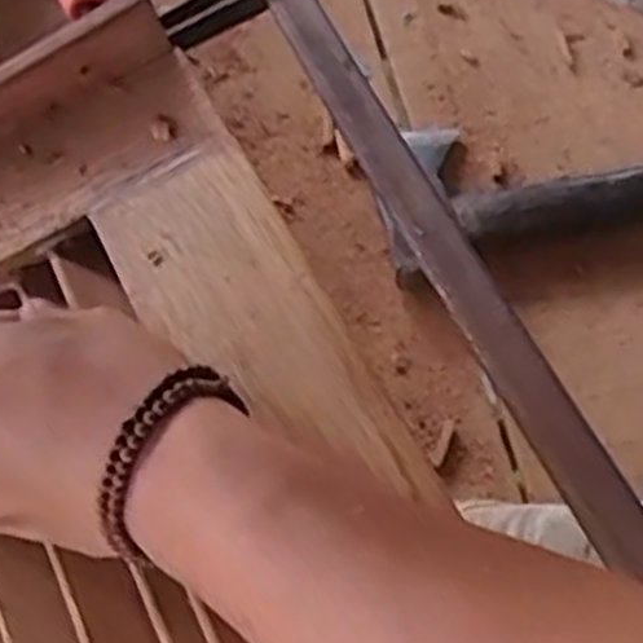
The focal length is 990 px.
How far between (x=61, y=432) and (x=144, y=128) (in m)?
0.167

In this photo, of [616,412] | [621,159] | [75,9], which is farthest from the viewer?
[621,159]

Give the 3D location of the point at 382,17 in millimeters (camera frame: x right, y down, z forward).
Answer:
(45, -225, 733)

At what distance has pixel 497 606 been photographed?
0.238 metres

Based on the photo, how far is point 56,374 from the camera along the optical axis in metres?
0.328

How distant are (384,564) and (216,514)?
5.5cm

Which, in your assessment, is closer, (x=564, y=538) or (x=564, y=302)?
(x=564, y=538)

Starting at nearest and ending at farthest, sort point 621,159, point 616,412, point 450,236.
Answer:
point 450,236
point 616,412
point 621,159

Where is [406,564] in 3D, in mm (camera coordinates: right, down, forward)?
(22, 62, 252)

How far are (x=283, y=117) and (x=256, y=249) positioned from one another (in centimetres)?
32.1

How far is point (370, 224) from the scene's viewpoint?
2.182ft

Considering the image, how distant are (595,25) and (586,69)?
0.038 meters

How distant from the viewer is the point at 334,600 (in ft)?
0.833

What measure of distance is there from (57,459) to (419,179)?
0.187 m

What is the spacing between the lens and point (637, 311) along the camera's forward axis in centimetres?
62.7

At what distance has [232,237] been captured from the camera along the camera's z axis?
400mm

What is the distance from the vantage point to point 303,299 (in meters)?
0.380

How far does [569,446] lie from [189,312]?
15.3 cm

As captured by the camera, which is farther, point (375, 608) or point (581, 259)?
point (581, 259)

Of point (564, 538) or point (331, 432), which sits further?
point (564, 538)

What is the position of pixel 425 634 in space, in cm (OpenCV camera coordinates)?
(2.4, 7.4, 23.5)

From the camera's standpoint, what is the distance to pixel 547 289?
0.627 m

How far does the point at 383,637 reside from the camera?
0.241 metres
